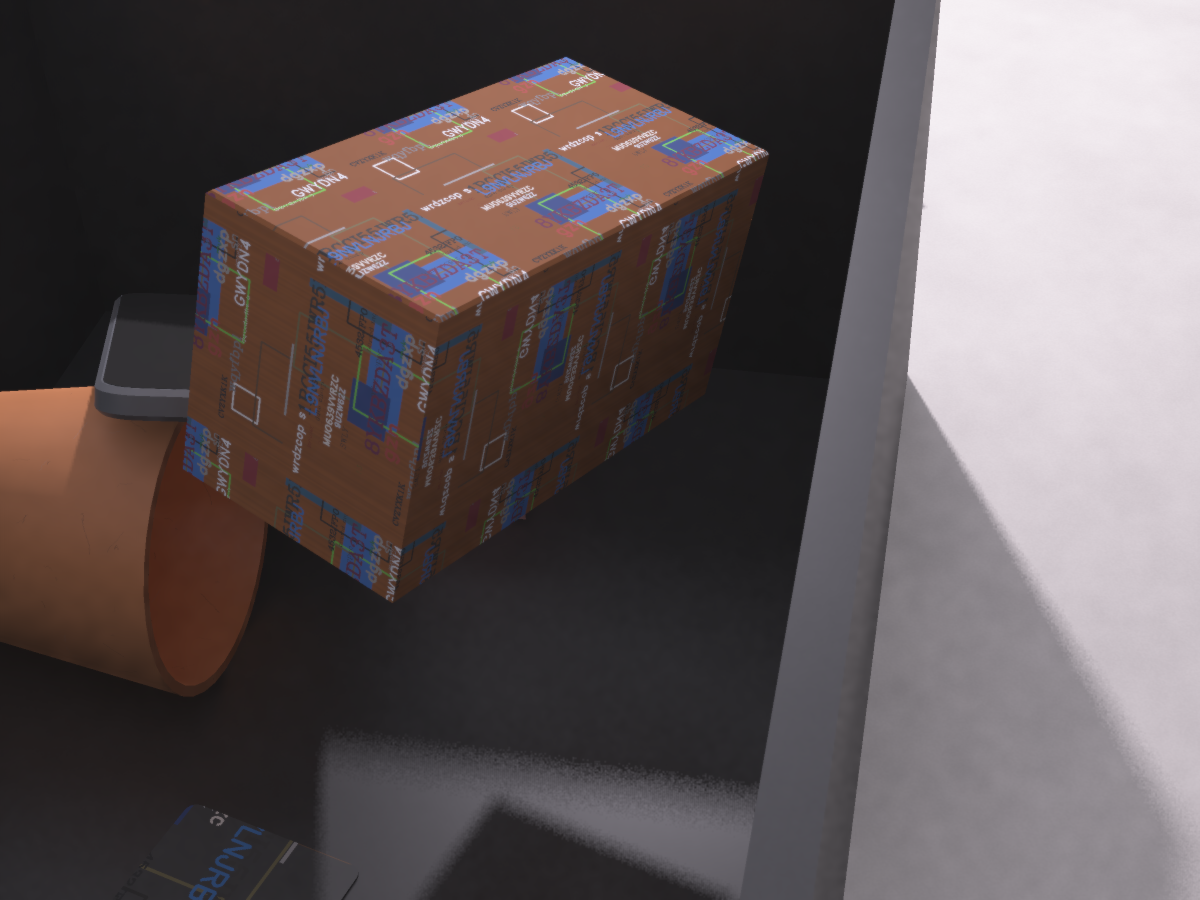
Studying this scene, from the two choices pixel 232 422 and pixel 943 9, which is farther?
pixel 943 9

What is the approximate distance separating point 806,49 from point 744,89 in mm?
24

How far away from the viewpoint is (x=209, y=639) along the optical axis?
542 mm

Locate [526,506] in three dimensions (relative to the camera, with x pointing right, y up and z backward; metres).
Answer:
(-0.017, -0.013, -0.434)

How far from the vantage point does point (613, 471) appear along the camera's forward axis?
59.9 cm

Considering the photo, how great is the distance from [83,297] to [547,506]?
195 mm

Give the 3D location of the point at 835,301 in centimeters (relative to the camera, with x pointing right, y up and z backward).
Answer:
(7.7, 4.9, -61.0)

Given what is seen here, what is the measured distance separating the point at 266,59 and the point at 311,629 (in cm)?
18.5

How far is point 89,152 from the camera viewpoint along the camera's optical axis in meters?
0.632

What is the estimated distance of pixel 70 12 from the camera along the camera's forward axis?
0.597 m

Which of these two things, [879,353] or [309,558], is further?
[309,558]

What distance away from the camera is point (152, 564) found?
0.555 m

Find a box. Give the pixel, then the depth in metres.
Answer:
(460,314), 0.365 metres

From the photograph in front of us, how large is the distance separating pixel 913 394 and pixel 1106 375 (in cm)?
6.7

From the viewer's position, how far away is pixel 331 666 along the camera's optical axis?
537 mm

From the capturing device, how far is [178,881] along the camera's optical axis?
480 mm

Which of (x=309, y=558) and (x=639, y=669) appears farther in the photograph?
(x=309, y=558)

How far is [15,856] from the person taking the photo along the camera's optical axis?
489mm
